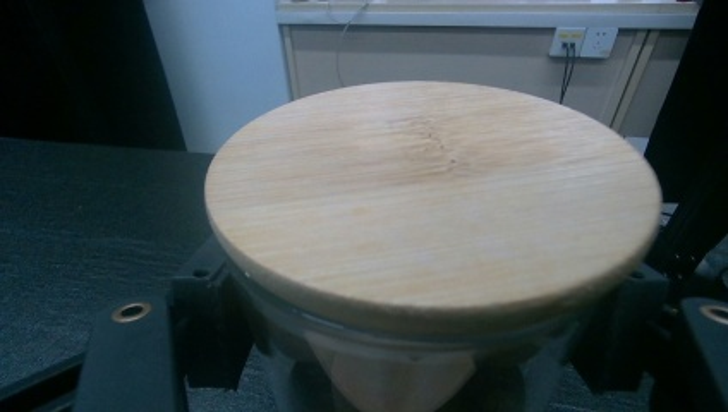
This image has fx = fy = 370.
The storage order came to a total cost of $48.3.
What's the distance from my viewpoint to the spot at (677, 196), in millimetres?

1169

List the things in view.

There is a round wooden lid, a clear container, black gripper fingers, a dark textured surface, wall sockets and cables.

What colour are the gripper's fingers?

The gripper's fingers are black.

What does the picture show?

A clear container with a round, pale wooden lid sits between the black fingers of a gripper, with a wall and power sockets behind it.

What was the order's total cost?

$48.3

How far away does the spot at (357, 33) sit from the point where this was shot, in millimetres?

1298

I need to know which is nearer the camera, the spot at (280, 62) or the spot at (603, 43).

spot at (603, 43)

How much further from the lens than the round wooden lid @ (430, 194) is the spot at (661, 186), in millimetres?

1111

